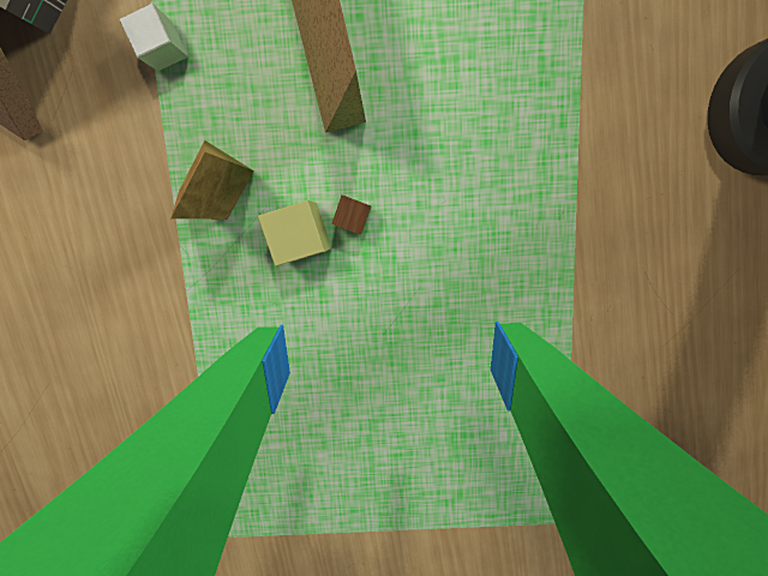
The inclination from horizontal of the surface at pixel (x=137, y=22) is 0°.
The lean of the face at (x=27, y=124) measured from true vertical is 0°.
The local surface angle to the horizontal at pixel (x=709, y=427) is 0°.
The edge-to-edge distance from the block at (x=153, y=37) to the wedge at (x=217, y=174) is 5 cm.
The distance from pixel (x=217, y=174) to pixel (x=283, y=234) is 5 cm.
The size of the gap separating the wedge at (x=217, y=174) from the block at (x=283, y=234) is 3 cm.
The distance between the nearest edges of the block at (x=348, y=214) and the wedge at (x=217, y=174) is 7 cm.
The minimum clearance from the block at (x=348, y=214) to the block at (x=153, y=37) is 14 cm.
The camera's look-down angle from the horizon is 80°.
